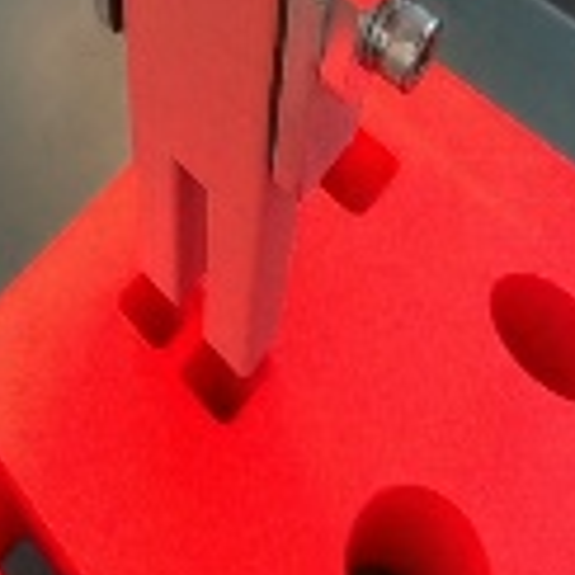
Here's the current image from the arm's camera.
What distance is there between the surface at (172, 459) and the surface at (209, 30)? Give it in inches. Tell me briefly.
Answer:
Somewhere around 3.7 inches.
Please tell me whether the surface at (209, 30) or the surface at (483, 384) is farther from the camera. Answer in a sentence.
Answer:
The surface at (483, 384) is the farther one.
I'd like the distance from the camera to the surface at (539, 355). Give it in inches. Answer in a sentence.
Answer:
The camera is 9.5 inches from the surface at (539, 355).
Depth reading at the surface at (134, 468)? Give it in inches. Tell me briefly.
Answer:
Close to 7.4 inches.
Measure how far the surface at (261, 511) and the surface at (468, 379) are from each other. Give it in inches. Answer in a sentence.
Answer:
That's roughly 2.5 inches.
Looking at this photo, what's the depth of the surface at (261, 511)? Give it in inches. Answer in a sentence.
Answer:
Its depth is about 7.4 inches.
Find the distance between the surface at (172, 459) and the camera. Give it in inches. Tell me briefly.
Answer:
Around 7.5 inches.
